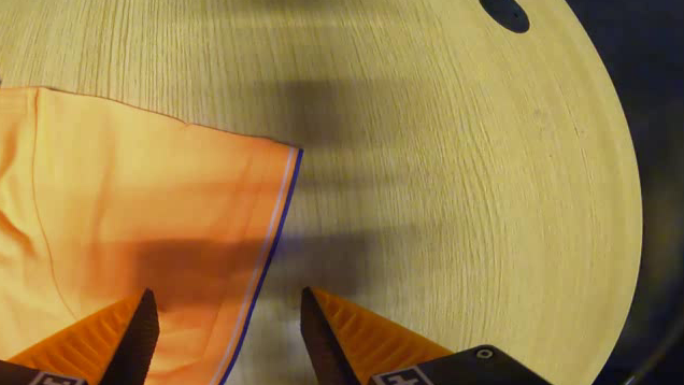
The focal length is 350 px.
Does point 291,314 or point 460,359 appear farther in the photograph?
point 291,314

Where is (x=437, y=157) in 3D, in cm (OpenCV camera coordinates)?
(5.4, -2.0, 18.7)

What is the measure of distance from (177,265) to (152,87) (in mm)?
106

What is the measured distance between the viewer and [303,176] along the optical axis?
16.7cm

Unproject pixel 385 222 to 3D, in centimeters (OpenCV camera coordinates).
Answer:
(2.3, 1.7, 17.4)

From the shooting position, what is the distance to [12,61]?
12.6cm

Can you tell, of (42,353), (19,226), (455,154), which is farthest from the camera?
(455,154)

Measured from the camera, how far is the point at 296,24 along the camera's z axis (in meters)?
0.180

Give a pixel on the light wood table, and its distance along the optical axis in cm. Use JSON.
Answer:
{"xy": [389, 130], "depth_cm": 18.2}

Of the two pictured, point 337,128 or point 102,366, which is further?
point 337,128

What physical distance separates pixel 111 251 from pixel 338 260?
0.362 ft

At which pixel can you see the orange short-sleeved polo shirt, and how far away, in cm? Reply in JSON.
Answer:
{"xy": [46, 215], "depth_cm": 12.6}

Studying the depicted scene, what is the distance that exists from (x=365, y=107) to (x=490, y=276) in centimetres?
13.3

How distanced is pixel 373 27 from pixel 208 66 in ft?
0.351

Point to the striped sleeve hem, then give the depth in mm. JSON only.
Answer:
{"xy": [262, 269], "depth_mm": 156}

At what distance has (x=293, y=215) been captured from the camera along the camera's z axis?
0.164 m

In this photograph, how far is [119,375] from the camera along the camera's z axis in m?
0.078

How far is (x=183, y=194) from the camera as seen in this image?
0.150 meters

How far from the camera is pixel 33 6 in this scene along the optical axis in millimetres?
133

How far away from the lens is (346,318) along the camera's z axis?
127 mm
